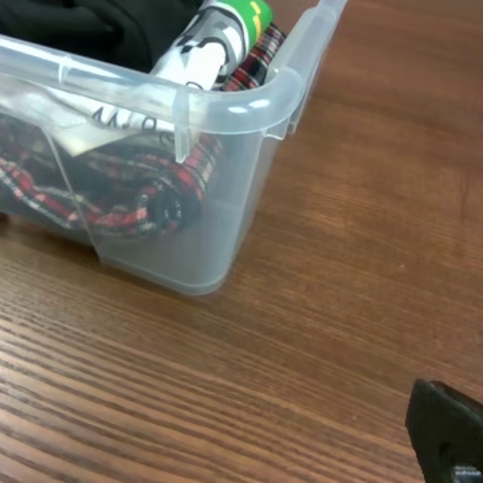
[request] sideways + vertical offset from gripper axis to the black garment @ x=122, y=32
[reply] Left 4 cm, then up 7 cm
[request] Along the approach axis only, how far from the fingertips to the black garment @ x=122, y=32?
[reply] Approximately 14 cm
